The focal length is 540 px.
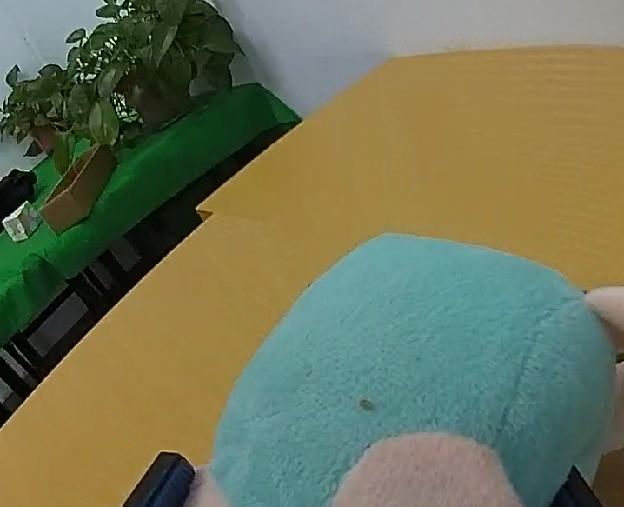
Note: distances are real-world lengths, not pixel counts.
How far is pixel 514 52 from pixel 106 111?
2.202ft

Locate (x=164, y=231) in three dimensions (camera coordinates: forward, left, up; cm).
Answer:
(107.0, 30.2, 4.8)

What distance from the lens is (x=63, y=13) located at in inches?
59.11

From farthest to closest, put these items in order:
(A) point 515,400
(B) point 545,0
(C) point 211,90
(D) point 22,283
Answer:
(C) point 211,90 > (D) point 22,283 > (B) point 545,0 > (A) point 515,400

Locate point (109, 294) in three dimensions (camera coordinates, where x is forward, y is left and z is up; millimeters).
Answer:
(1007, 402, -73)

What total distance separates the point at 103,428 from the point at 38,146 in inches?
76.72

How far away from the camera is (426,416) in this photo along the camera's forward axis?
8.6 centimetres

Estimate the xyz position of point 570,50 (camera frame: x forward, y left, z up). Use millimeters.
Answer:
(544, -295, 247)

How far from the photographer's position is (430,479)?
0.077m

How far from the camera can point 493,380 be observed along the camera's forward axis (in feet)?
0.286

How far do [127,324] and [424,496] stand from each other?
1.490ft

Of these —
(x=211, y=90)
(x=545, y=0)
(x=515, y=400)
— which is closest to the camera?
(x=515, y=400)

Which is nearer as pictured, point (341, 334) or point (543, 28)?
point (341, 334)

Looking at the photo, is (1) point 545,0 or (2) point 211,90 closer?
(1) point 545,0

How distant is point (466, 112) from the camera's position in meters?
0.516

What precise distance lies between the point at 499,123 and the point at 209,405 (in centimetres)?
35.2

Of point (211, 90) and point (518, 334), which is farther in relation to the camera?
point (211, 90)

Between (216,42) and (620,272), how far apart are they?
908 mm

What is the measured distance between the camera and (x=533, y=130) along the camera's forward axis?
0.430m

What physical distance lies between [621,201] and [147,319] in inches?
15.95

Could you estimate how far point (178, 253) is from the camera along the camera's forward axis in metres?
0.552

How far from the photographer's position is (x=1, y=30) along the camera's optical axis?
5.923 ft

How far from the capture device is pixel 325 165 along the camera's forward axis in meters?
0.554
